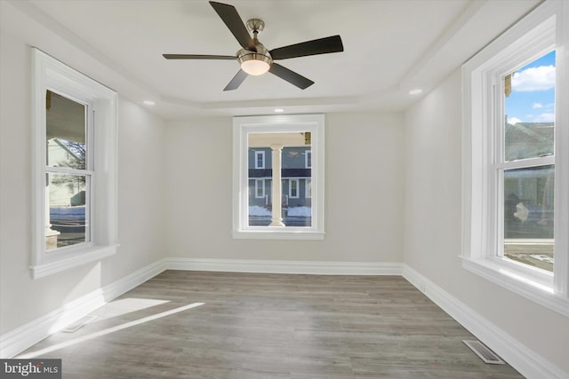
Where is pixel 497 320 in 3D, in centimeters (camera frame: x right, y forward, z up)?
(166, 214, -102)

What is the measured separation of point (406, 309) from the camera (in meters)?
2.90

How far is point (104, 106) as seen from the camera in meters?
3.12

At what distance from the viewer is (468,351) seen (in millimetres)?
2150

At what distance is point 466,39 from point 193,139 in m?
3.63

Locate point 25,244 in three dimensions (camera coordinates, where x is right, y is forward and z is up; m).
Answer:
(-2.05, 2.18, -0.44)

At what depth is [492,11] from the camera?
1.82m

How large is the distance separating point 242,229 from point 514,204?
10.9 ft

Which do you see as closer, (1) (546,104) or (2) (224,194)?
(1) (546,104)

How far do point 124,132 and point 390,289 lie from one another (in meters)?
3.84

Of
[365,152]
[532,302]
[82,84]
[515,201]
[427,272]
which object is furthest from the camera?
[365,152]

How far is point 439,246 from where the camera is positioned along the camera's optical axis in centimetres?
305

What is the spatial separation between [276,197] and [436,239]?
2289 millimetres

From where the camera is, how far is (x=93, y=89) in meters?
2.88

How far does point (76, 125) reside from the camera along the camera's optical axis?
114 inches

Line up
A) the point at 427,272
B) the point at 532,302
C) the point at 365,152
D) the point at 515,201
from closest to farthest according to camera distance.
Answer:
the point at 532,302 → the point at 515,201 → the point at 427,272 → the point at 365,152

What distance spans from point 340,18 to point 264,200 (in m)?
2.87

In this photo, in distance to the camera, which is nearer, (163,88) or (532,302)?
(532,302)

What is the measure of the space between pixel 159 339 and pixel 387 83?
3512 mm

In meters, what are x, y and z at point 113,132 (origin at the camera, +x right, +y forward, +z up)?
(-1.97, 3.17, 0.65)

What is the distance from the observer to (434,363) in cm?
200

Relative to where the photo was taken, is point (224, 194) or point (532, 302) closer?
point (532, 302)

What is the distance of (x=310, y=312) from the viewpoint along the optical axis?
111 inches
